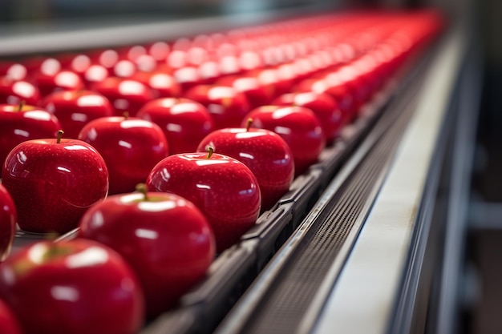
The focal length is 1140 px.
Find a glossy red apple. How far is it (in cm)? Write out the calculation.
Location: (154, 242)
Edges: (103, 202), (202, 277)
Size in pixels = √((202 - 103)² + (277 - 202)²) = 124 px
Actual size ≈ 7.3 cm
Depth = focal length · actual size / size in pixels = 1140 · 7.3 / 124 = 67.1 cm
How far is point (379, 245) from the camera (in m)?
0.80
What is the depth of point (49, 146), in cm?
79.2
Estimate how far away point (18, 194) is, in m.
0.79
